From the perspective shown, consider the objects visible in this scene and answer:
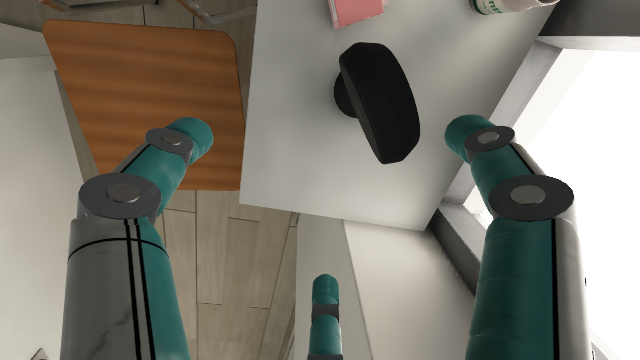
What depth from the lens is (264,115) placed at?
375 mm

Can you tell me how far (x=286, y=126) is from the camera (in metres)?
0.385

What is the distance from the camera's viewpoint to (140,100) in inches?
21.54

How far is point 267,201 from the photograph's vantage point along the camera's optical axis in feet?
1.491

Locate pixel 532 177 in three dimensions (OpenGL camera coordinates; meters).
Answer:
(0.059, 0.001, -0.068)

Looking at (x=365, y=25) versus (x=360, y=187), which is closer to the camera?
(x=365, y=25)

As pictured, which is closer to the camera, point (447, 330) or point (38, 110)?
point (447, 330)

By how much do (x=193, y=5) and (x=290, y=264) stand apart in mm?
1342

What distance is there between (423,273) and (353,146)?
244 mm

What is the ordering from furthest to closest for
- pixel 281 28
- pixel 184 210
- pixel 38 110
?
pixel 184 210
pixel 38 110
pixel 281 28

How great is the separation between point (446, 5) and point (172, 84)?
528mm

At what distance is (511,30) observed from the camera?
33.7 centimetres

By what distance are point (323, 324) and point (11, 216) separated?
1.009 m

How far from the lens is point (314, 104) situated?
1.217ft

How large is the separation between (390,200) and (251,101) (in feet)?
0.986

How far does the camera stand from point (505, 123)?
470 mm

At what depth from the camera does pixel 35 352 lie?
83.6 cm

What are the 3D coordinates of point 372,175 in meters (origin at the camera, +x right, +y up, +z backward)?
(0.093, 0.008, -0.440)

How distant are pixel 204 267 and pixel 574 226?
1664mm

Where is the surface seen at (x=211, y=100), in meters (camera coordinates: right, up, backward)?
(-0.244, 0.179, -0.556)

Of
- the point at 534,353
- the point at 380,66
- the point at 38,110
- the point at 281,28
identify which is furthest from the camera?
the point at 38,110

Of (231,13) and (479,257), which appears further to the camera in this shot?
(231,13)

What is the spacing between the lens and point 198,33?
49.1 centimetres
